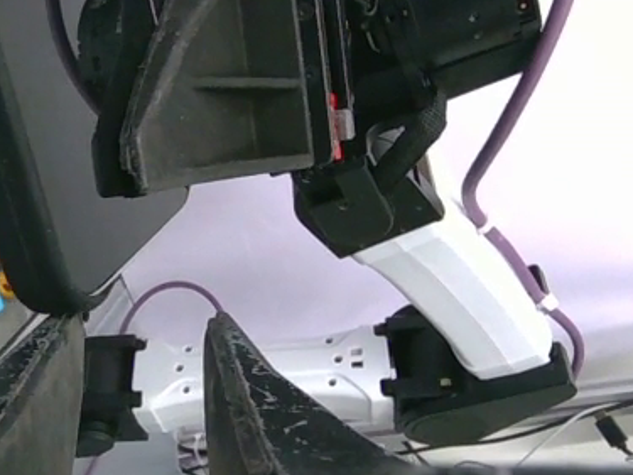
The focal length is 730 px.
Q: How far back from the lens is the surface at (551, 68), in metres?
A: 0.778 metres
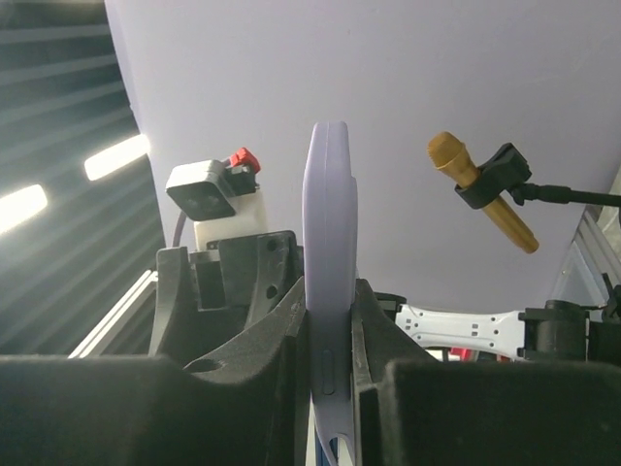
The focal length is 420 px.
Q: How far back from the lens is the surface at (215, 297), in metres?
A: 0.327 metres
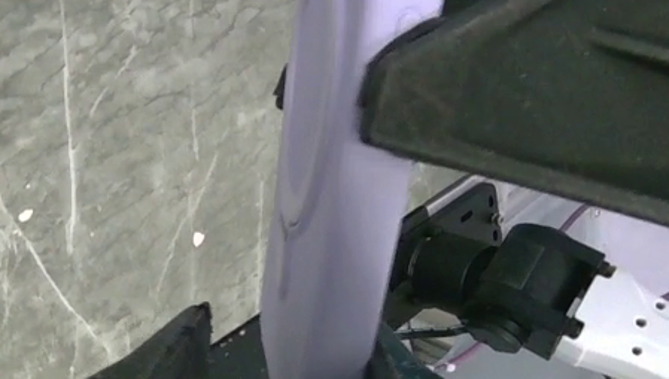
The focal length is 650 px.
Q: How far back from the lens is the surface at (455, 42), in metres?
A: 0.092 metres
